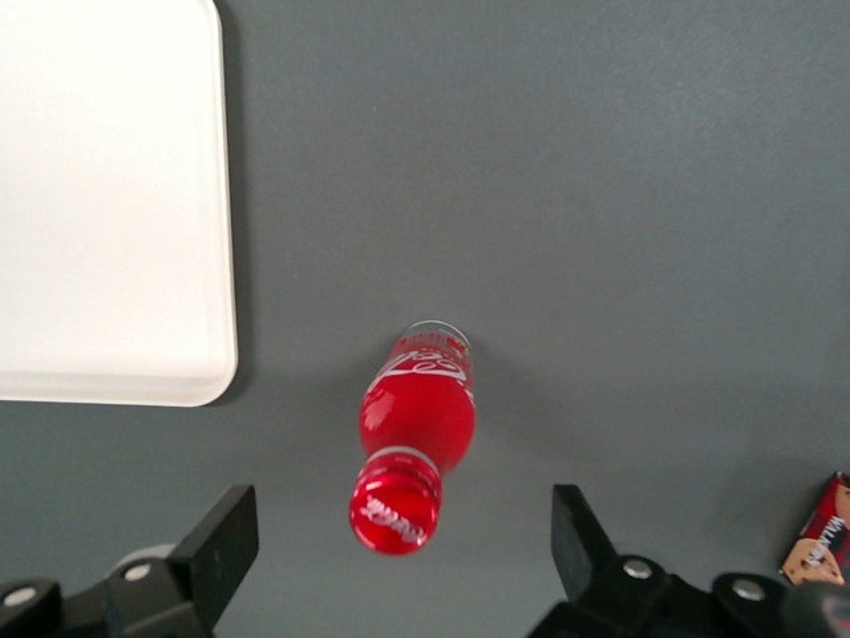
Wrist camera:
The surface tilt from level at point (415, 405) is 70 deg.
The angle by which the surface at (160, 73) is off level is 0 deg.
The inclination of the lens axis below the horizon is 80 deg.
